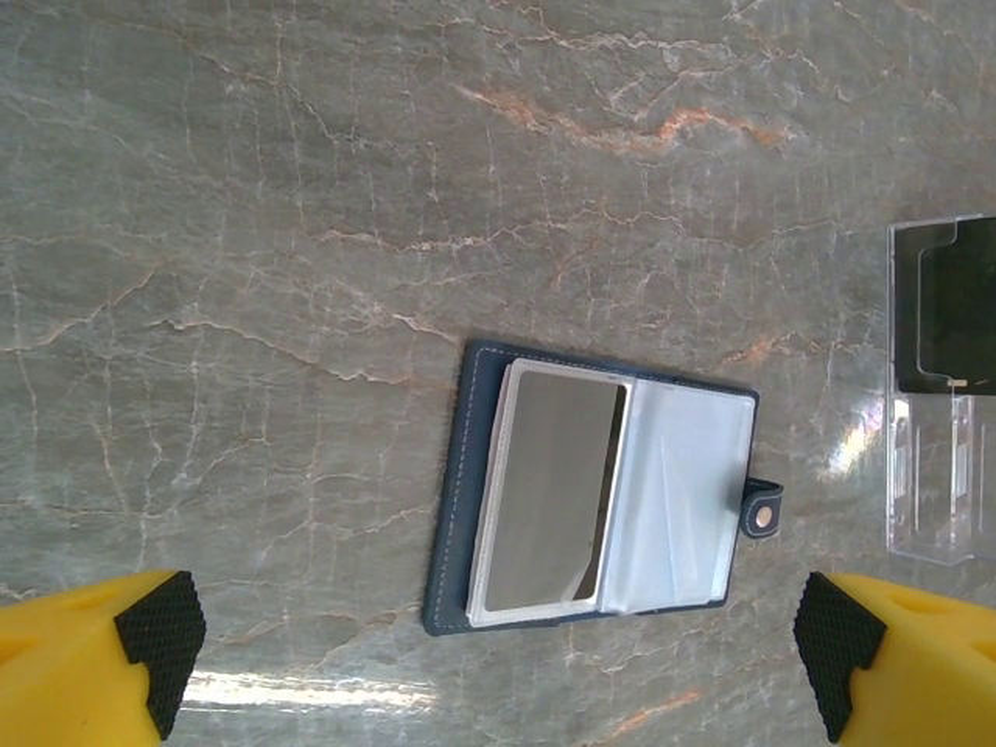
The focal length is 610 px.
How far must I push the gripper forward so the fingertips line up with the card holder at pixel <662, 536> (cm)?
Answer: 13.2cm.
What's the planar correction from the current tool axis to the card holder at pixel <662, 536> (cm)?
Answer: The in-plane displacement from the gripper axis to the card holder at pixel <662, 536> amounts to 6.9cm to the right and 10.0cm down.
